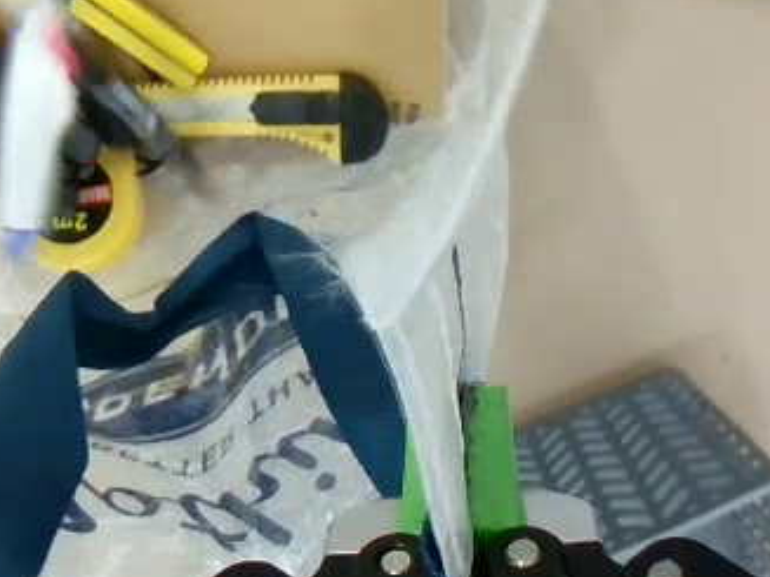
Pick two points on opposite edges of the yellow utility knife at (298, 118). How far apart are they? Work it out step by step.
True size ≈ 9.1 cm
Opposite edges: (166, 118), (387, 118)
Apparent size = 387 - 166 = 221 px
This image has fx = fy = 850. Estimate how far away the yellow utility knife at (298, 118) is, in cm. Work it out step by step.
Distance = focal length * true size / apparent size = 850 * 9.1 / 221 = 35.0 cm
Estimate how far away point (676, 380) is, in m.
0.417
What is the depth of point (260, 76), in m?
0.335
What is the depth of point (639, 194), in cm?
40.2
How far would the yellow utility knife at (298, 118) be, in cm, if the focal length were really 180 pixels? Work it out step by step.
Distance = focal length * true size / apparent size = 180 * 9.1 / 221 = 7.4 cm
